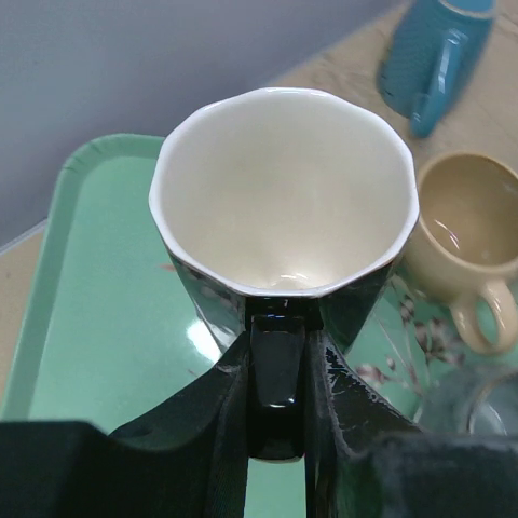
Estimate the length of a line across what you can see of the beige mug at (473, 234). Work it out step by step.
Physical size: about 11.8 cm
Edge pixels: (458, 330), (486, 156)
Size in pixels = sqrt((486 - 458)^2 + (330 - 156)^2) = 176 px
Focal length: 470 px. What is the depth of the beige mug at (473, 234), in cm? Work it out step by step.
Distance from the camera = focal length * physical size / size in pixels = 470 * 11.8 / 176 = 31.5 cm
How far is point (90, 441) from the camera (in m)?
0.033
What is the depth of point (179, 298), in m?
0.331
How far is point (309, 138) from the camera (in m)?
0.158
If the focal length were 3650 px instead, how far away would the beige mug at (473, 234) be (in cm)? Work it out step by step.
Distance from the camera = focal length * physical size / size in pixels = 3650 * 11.8 / 176 = 244.7 cm
